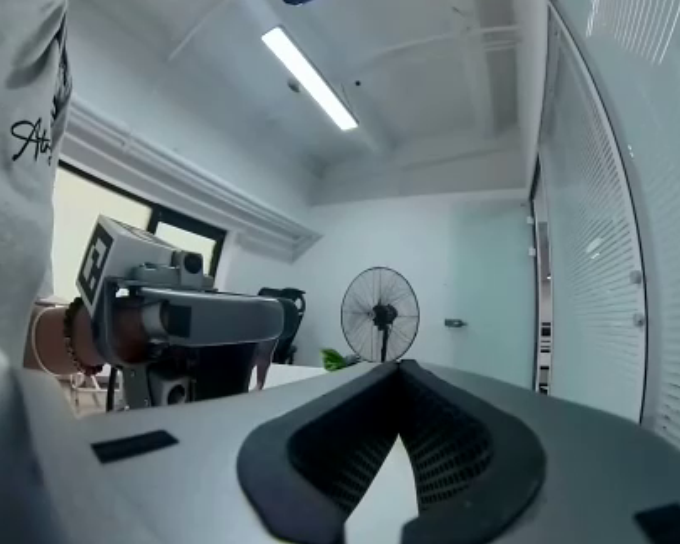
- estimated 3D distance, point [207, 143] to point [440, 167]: 269.1 cm
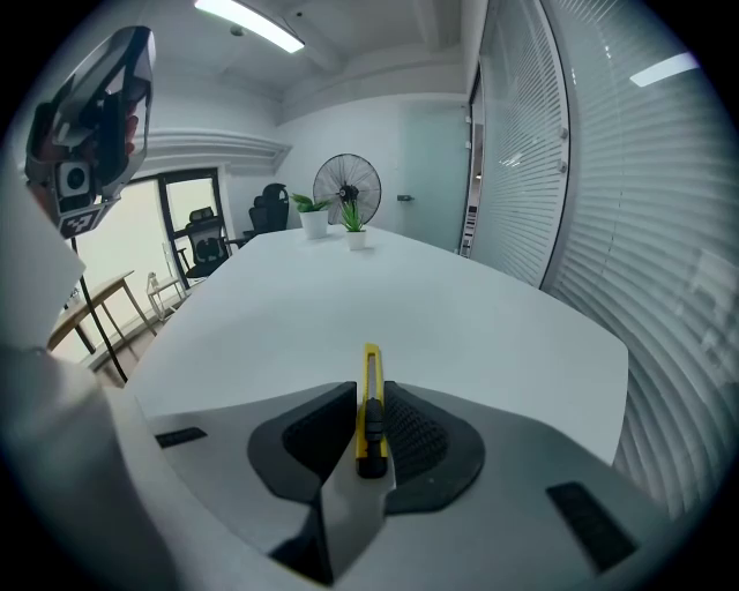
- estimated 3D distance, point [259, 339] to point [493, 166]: 140.2 cm
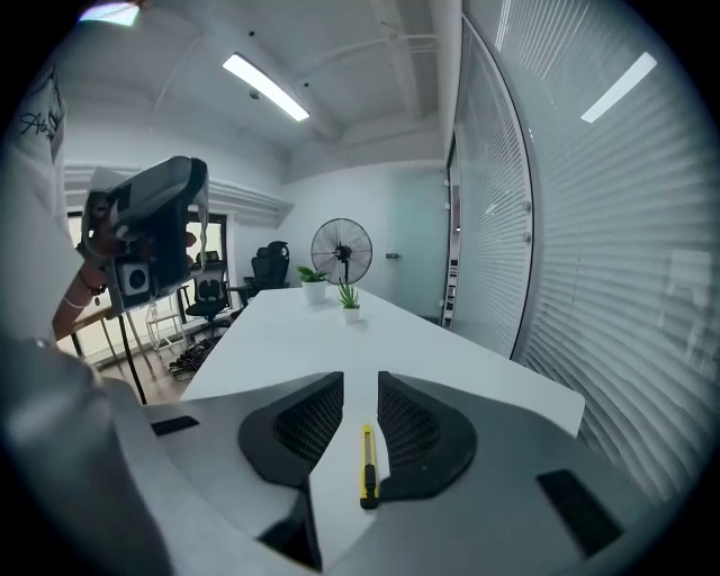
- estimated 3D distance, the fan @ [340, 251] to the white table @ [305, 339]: 166.0 cm
